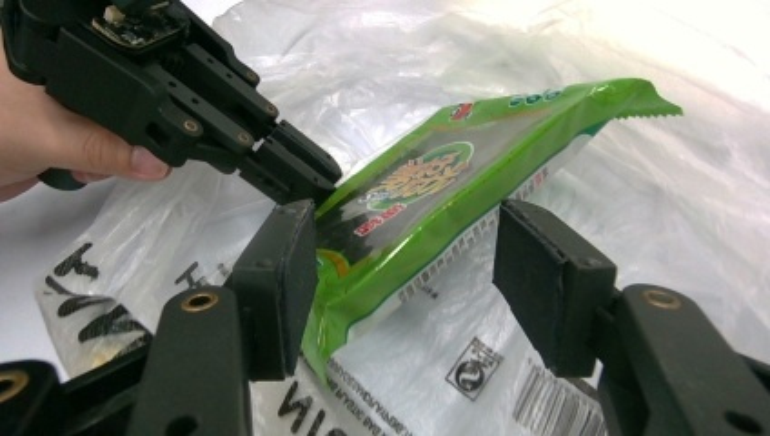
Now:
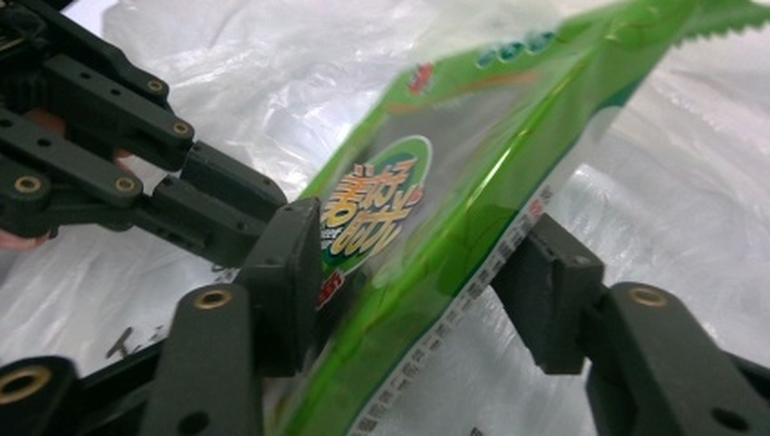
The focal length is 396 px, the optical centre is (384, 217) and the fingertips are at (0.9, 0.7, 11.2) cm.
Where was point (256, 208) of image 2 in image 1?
[322, 171]
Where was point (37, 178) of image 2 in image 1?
[195, 123]
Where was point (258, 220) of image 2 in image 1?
[326, 179]
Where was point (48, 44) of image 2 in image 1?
[188, 32]
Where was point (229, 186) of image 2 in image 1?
[304, 154]
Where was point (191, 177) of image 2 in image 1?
[278, 141]
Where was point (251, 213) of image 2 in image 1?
[322, 173]
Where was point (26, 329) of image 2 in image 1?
[122, 248]
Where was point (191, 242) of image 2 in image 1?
[280, 186]
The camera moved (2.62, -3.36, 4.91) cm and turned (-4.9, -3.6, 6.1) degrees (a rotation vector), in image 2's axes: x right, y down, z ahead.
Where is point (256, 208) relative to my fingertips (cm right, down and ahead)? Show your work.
Same point in image 1: (322, 171)
Lens distortion: small
Without the rotation = (322, 171) rotated by (4.9, 3.6, -6.1) degrees = (340, 142)
Parallax in x = 340 - 256 = 84 px
Pixels from centre = 340 - 384 = -44 px
Depth = (focal length * move right - pixels from centre * move ahead) / parallax = (396 * 2.62 - (-44) * 4.91) / 84 = (1037.52 - (-216.04)) / 84 = 1253.56 / 84 = 14.9 cm
Right of the camera = (x - centre x) * depth / focal length = (256 - 384) * 14.9 / 396 = -4.8 cm
Down from the camera = (y - centre y) * depth / focal length = (208 - 217) * 14.9 / 396 = -0.3 cm
Offset = (right, down, depth) - fingertips = (-4.8, -0.3, 14.9) - (0.9, 0.7, 11.2) = (-5.7, -1.0, 3.7) cm
Between the fingers? no
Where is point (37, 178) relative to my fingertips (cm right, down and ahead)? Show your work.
Same point in image 1: (195, 123)
Lens distortion: small
Without the rotation = (195, 123) rotated by (4.9, 3.6, -6.1) degrees = (210, 109)
Parallax in x = 210 - 37 = 173 px
Pixels from centre = 210 - 384 = -174 px
Depth = (focal length * move right - pixels from centre * move ahead) / parallax = (396 * 2.62 - (-174) * 4.91) / 173 = (1037.52 - (-854.34)) / 173 = 1891.86 / 173 = 10.9 cm
Right of the camera ~ -9.7 cm
Down from the camera ~ -1.1 cm
Offset = (right, down, depth) - fingertips = (-9.7, -1.1, 10.9) - (0.9, 0.7, 11.2) = (-10.6, -1.8, -0.3) cm
Between the fingers? no
